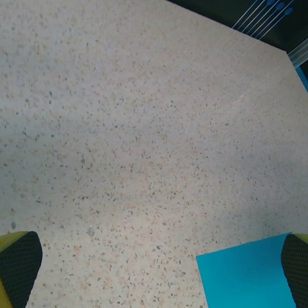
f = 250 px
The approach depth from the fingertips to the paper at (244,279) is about 130 mm.
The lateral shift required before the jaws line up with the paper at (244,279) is 100 mm right.
